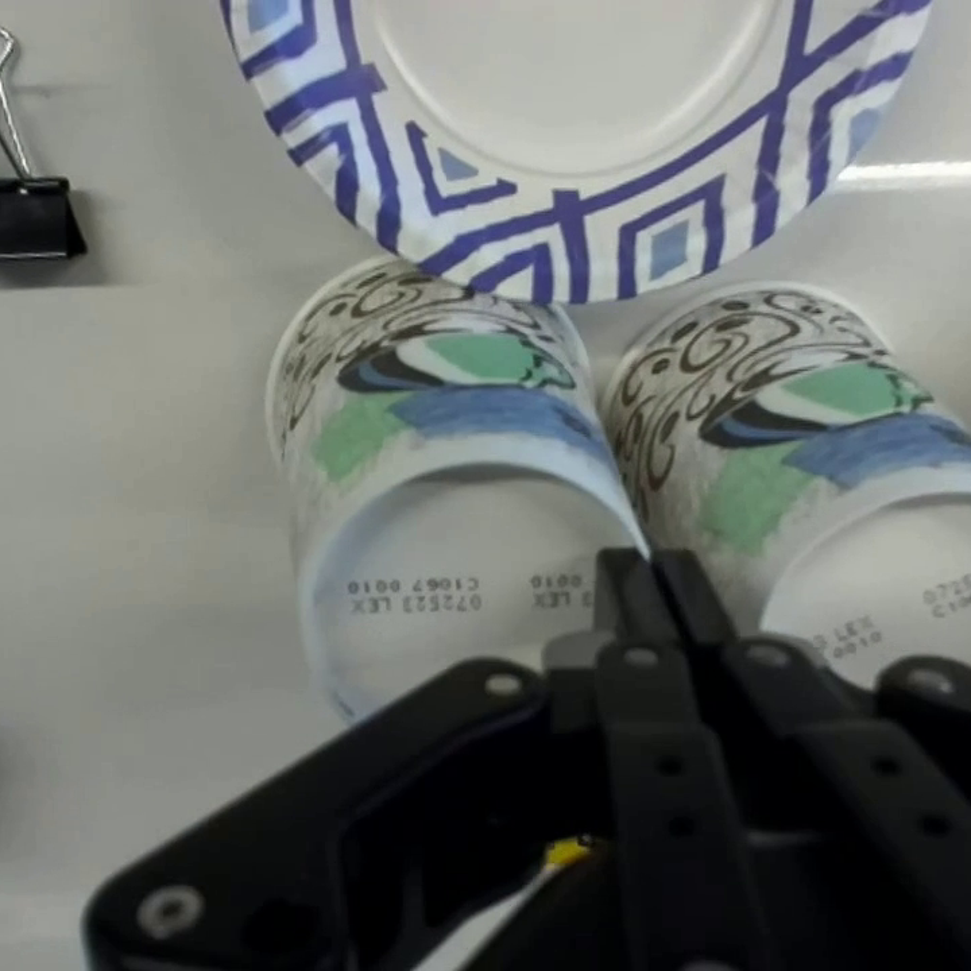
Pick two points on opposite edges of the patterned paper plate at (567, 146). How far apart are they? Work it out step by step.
True size ≈ 12.4 cm
Edge pixels: (289, 151), (857, 151)
Size in pixels = 857 - 289 = 568 px
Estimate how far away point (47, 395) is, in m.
0.272
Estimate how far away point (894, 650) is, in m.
0.184
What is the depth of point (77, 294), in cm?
26.1
